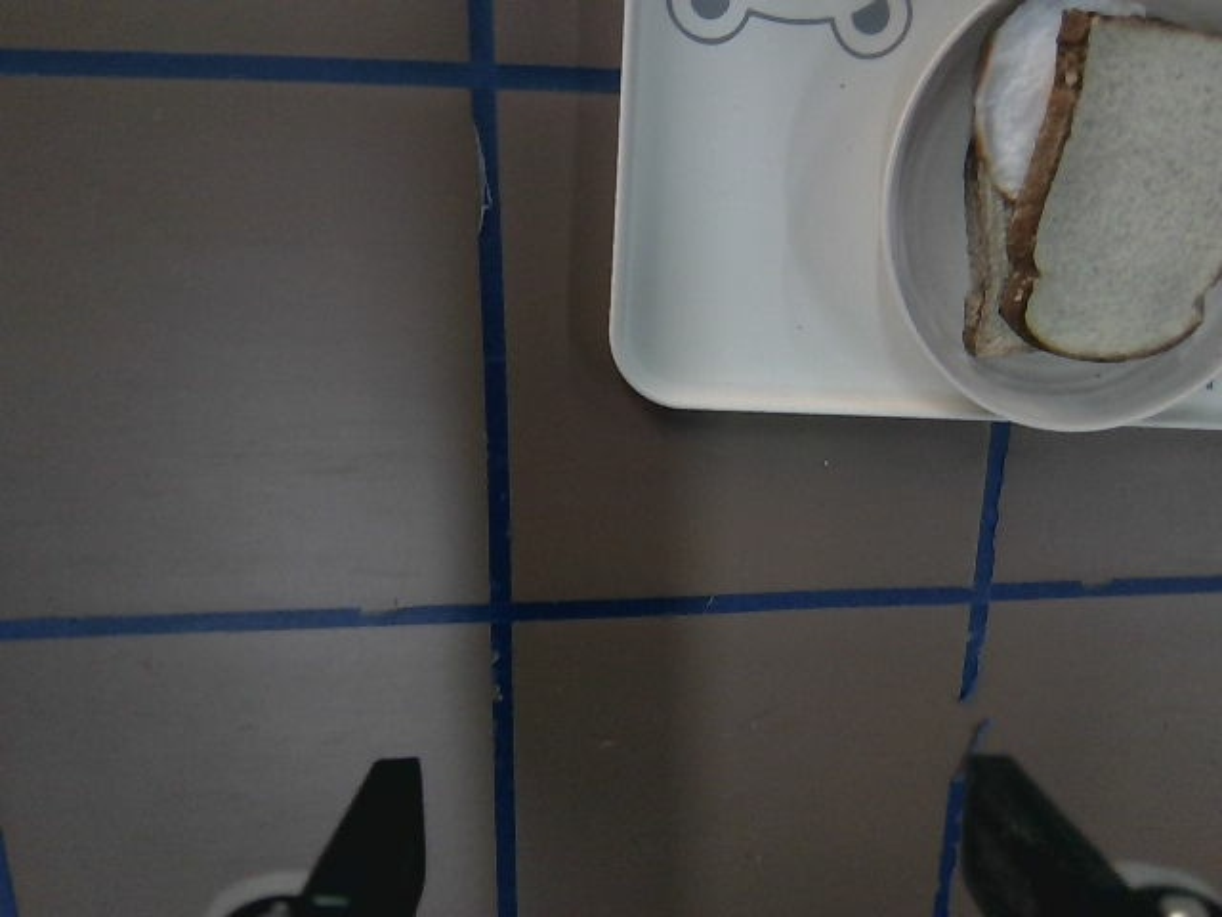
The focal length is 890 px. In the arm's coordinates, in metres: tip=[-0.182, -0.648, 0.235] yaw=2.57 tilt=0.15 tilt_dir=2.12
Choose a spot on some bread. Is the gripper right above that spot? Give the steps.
Bread: at (1110, 266)
Spot straight below the gripper: (569, 490)
Offset right in the picture ~ 0.224 m
Offset up in the picture ~ 0.095 m
Picture right, in the arm's axes = (cos(yaw), sin(yaw)) = (cos(2.57), sin(2.57)) = (-0.841, 0.541)
Picture up, in the arm's axes = (-sin(yaw), cos(yaw)) = (-0.541, -0.841)
Move = offset right * picture right + offset up * picture up = 0.224 * (-0.841, 0.541) + 0.095 * (-0.541, -0.841) = (-0.240, 0.041) m
New position = tip + move = (-0.182, -0.648) + (-0.240, 0.041) = (-0.422, -0.607) m
Length of the move = sqrt((-0.240)**2 + 0.041**2) = 0.243 m
Lined up (within 0.02 m)? 0.243 >= 0.02, so no
